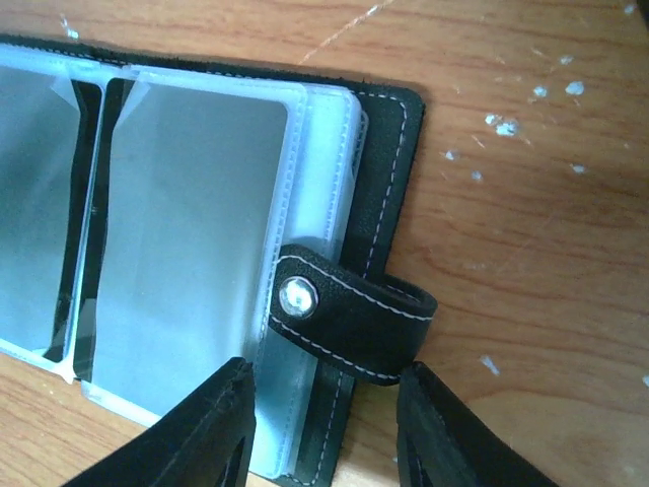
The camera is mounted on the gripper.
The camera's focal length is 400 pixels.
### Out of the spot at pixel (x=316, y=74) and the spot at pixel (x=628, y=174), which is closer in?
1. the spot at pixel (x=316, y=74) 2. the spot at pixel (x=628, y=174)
2

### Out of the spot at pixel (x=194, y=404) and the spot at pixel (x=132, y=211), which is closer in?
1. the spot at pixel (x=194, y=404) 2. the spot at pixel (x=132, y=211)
1

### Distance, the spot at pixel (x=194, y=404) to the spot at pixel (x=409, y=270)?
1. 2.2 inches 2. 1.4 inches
1

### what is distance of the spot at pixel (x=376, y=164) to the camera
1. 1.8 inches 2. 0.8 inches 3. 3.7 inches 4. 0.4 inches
3

